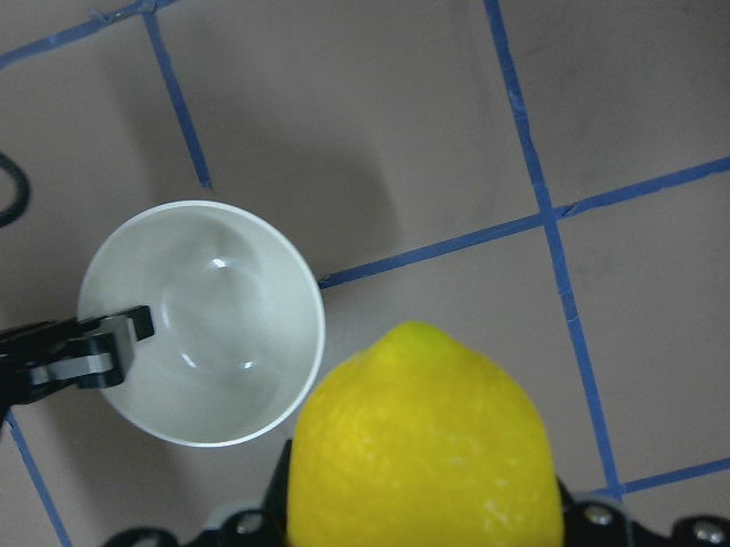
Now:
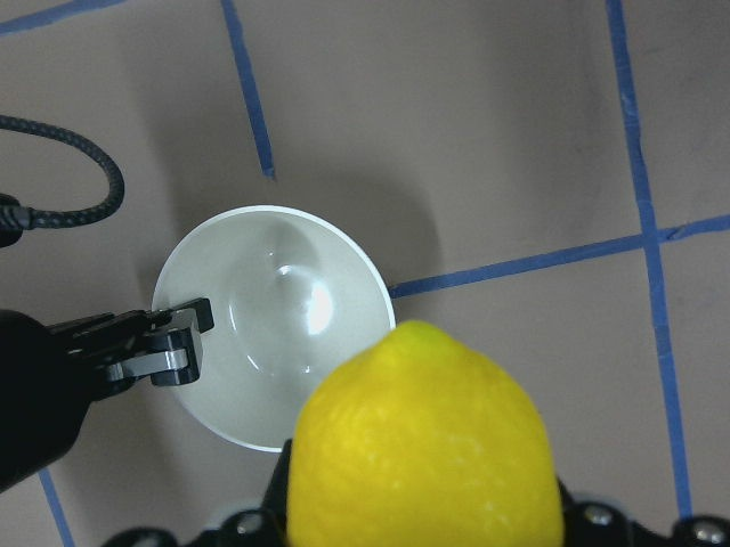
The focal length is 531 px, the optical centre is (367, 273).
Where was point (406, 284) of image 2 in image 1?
[335, 274]
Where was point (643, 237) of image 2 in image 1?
[542, 216]
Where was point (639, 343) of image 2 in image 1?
[548, 311]
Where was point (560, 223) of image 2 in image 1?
[467, 209]
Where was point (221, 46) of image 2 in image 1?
[153, 74]
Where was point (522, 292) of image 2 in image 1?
[440, 273]
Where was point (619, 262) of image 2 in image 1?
[523, 240]
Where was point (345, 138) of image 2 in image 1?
[270, 148]
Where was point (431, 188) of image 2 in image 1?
[351, 187]
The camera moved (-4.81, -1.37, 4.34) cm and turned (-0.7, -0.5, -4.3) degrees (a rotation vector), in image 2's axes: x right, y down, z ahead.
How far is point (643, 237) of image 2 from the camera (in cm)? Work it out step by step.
In image 1: (542, 216)
Lens distortion: small
Without the rotation = (542, 216) rotated by (0.7, 0.5, 4.3) degrees = (551, 223)
Parallax in x = 551 - 643 = -92 px
Pixels from centre = 551 - 367 = 184 px
Depth = (focal length * move right - pixels from centre * move ahead) / parallax = (531 * (-4.81) - 184 * 4.34) / (-92) = (-2554.11 - 798.56) / (-92) = -3352.67 / (-92) = 36.4 cm
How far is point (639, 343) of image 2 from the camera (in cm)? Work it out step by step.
In image 1: (548, 311)
Lens distortion: small
Without the rotation = (548, 311) rotated by (0.7, 0.5, 4.3) degrees = (550, 318)
Parallax in x = 550 - 639 = -89 px
Pixels from centre = 550 - 367 = 183 px
Depth = (focal length * move right - pixels from centre * move ahead) / parallax = (531 * (-4.81) - 183 * 4.34) / (-89) = (-2554.11 - 794.22) / (-89) = -3348.33 / (-89) = 37.6 cm
